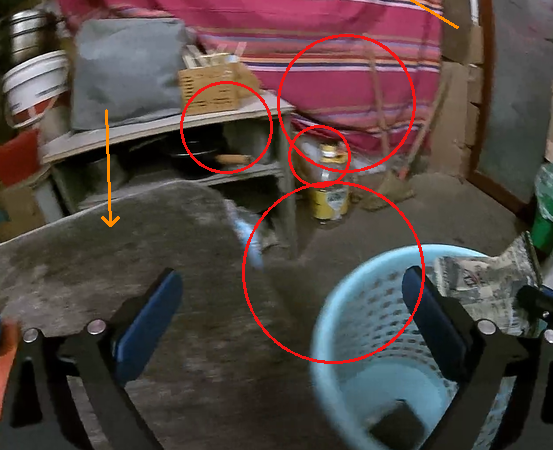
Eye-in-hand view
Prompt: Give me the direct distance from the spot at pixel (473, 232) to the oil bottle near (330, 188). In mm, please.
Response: 717

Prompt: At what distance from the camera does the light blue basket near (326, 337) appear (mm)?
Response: 196

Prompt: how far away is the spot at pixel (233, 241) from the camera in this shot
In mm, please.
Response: 338

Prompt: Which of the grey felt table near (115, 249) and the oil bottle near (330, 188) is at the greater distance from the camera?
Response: oil bottle

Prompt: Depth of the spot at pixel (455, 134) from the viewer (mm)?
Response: 1283

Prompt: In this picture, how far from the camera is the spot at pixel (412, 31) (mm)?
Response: 970

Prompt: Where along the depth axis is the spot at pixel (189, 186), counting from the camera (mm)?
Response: 437

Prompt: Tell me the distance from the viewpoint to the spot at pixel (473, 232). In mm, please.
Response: 1008

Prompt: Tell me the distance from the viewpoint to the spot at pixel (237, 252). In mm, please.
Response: 319

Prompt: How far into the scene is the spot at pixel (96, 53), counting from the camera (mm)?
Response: 554

